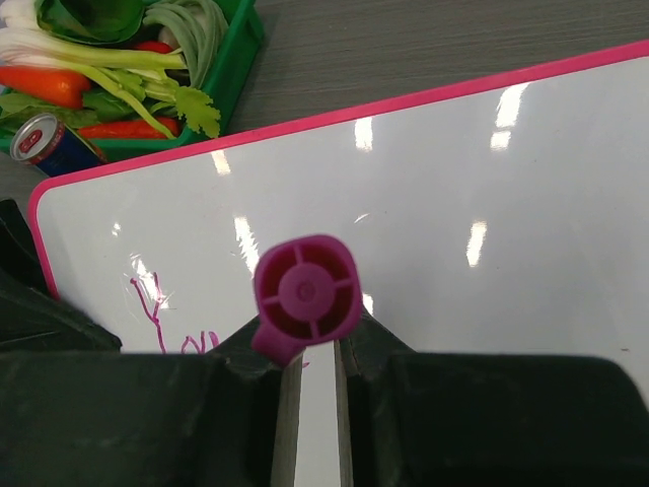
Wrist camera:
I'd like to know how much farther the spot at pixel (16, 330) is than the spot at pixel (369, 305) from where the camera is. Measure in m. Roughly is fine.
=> Close to 0.03 metres.
